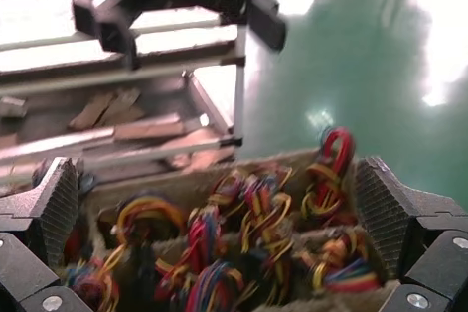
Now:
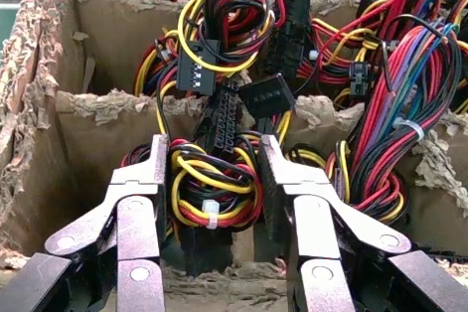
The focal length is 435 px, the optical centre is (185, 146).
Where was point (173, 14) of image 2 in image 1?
[63, 277]
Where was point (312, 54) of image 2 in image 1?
[162, 283]
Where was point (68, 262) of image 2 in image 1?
on the gripper
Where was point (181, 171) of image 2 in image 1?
out of view
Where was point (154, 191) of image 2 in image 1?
out of view
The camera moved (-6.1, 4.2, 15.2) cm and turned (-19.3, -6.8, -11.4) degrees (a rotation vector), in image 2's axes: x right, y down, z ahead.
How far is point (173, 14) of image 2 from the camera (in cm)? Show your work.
Match in image 1: (63, 277)
Lens distortion: small
With the camera's turn undone = (63, 277) rotated by (19.3, 6.8, 11.4) degrees = (113, 106)
Parallax in y = 106 − 14 = 92 px
Pixels from centre = 106 − 146 = -40 px
Depth = (focal length × move down − pixels from centre × move ahead) ÷ parallax = (435 × 4.2 − (-40) × 15.2) ÷ 92 = (1827 − (-608)) ÷ 92 = 2435 ÷ 92 = 26.5 cm
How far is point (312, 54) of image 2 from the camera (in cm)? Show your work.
Match in image 1: (162, 283)
Lens distortion: small
With the camera's turn undone = (162, 283) rotated by (19.3, 6.8, 11.4) degrees = (203, 131)
Parallax in x = 203 − 312 = -109 px
Pixels from centre = 203 − 185 = 18 px
Depth = (focal length × move right − pixels from centre × move ahead) ÷ parallax = (435 × (-6.1) − 18 × 15.2) ÷ (-109) = (-2653.5 − 273.6) ÷ (-109) = -2927.1 ÷ (-109) = 26.9 cm
